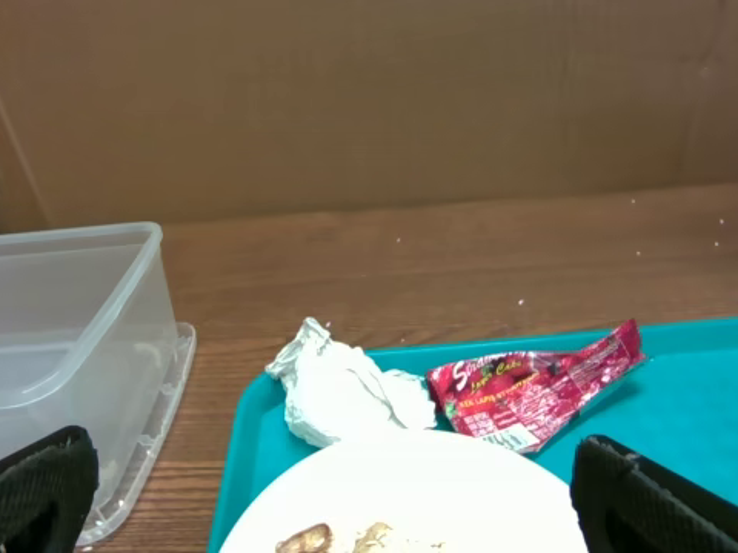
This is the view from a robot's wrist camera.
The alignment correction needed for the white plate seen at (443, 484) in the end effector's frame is 6 cm right and 14 cm down.
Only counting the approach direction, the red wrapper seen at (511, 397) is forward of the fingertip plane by 17 cm.
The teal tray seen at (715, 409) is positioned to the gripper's right.
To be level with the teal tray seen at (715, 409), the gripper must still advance 16 cm.
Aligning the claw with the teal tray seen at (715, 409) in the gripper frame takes 23 cm right and 13 cm down.
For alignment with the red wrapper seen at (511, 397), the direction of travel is right.
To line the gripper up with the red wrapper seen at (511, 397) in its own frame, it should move 11 cm right and 13 cm down.
